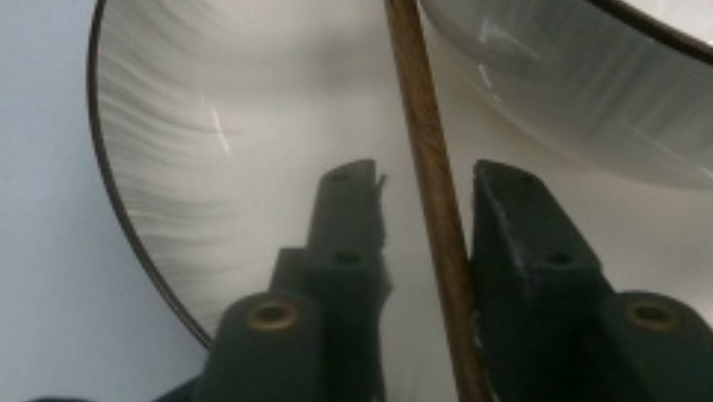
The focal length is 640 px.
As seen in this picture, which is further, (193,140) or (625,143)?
(193,140)

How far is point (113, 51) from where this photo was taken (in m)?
0.125

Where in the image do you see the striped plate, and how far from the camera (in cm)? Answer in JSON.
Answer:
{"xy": [226, 116], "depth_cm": 14.4}

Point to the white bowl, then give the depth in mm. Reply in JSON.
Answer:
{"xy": [599, 60], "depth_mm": 89}

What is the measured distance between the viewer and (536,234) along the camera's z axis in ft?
0.255

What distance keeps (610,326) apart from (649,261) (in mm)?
84

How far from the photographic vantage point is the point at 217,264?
0.125 m

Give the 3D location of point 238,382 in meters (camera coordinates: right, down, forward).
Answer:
(-0.011, 0.018, 0.063)

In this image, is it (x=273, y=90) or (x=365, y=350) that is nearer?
(x=365, y=350)

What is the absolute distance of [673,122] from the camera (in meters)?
0.092

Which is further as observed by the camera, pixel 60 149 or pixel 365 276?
pixel 60 149

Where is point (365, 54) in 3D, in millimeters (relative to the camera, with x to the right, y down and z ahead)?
(2, -37, 159)

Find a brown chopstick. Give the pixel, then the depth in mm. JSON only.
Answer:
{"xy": [421, 137], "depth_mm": 95}

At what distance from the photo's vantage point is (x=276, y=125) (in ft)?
0.483

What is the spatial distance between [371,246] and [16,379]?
0.287 feet

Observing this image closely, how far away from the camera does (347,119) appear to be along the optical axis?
151 millimetres

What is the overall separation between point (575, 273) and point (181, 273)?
70 mm

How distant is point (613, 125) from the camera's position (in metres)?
0.100

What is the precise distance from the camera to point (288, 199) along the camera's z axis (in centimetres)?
14.0

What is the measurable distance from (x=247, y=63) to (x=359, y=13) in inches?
1.31
